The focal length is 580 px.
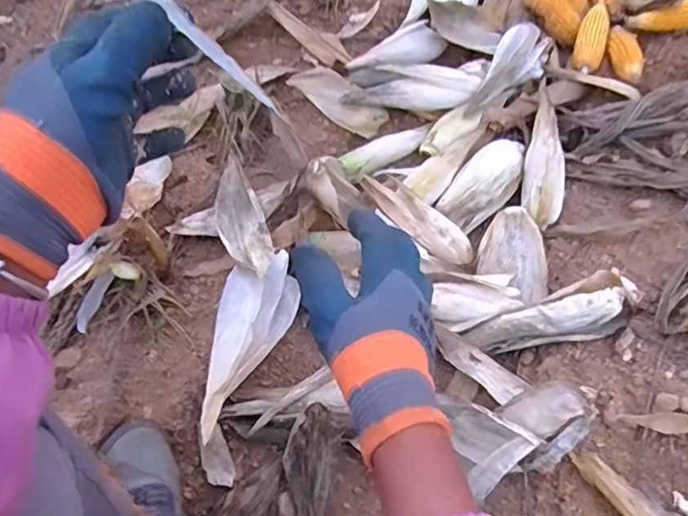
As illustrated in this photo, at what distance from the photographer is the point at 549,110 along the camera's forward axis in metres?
0.86

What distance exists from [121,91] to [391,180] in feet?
2.03

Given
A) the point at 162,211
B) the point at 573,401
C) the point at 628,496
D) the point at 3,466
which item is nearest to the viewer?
the point at 3,466

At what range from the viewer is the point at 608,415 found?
68.0 centimetres

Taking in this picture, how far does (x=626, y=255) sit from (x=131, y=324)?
26.02 inches

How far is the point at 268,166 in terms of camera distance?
33.35 inches

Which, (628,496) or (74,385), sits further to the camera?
(74,385)

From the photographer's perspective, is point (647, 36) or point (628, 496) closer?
point (628, 496)

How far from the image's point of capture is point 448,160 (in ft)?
2.85

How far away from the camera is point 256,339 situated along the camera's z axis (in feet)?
2.35

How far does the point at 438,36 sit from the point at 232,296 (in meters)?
0.57

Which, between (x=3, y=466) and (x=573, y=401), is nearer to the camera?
(x=3, y=466)

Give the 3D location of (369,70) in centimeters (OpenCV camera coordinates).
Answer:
(4.1, -29.5, 90.5)

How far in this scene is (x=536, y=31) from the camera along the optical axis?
0.95 meters

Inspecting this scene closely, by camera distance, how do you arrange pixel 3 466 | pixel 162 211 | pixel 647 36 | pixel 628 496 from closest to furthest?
pixel 3 466 → pixel 628 496 → pixel 162 211 → pixel 647 36

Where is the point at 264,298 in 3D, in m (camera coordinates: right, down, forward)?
(-0.100, 0.051, 0.729)

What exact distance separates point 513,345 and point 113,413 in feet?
1.68

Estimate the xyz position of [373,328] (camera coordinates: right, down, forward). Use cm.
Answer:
(1.8, 4.1, 33.8)

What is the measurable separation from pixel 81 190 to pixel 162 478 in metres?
0.47

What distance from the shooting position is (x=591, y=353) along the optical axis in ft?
2.40

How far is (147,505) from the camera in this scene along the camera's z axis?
62.2 centimetres

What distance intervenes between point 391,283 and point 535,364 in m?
0.48

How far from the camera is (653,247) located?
772 millimetres
